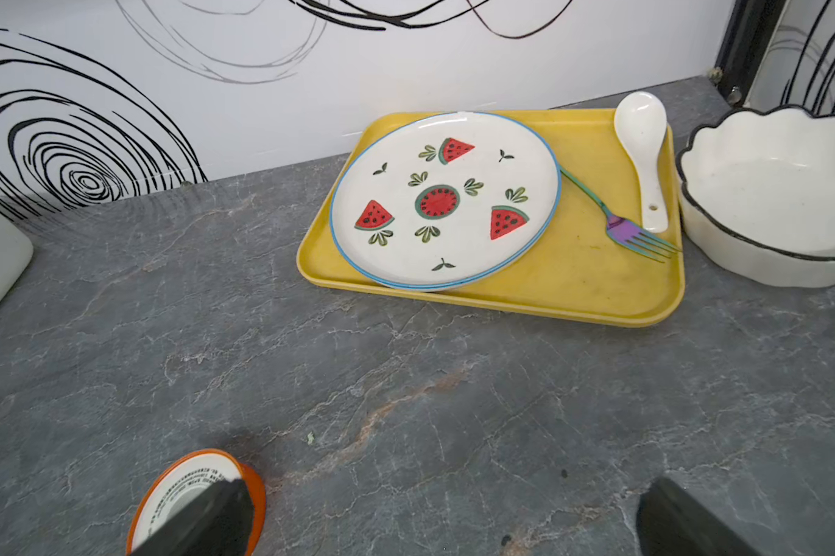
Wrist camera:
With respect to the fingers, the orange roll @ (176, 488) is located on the left.
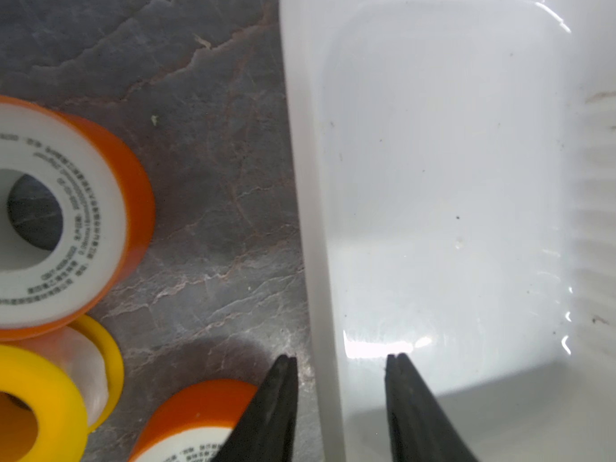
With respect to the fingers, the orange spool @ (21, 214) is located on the left.
